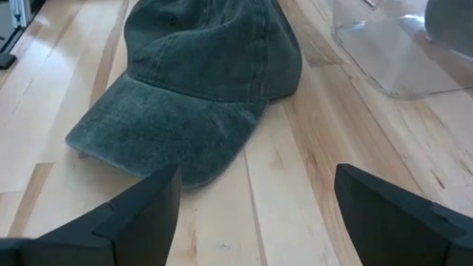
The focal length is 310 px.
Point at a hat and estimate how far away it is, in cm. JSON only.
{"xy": [215, 57], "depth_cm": 25.1}
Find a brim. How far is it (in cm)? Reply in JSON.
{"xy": [150, 128], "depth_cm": 23.0}
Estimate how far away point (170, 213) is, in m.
0.092
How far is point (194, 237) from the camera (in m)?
0.209
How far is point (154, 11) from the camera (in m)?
0.295
